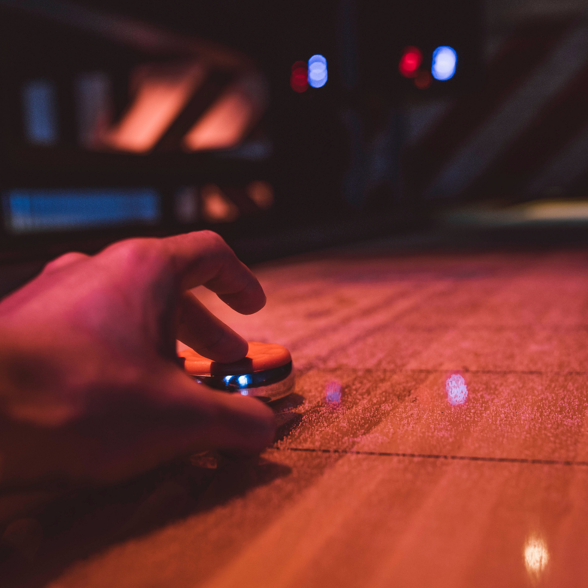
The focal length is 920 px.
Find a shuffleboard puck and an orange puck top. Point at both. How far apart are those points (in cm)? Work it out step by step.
Shuffleboard puck: pixel (246, 372), depth ~ 44.2 cm
Orange puck top: pixel (243, 366), depth ~ 44.3 cm
Gap across the image ~ 0.3 cm
Depth gap = 44.3 - 44.2 = 0.1 cm
Straight-line distance = sqrt(gap across the image**2 + depth gap**2) = sqrt(0.3**2 + 0.1**2) = 0.3 cm
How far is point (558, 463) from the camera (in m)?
0.381
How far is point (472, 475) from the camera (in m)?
0.374
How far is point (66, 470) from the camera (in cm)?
34.1
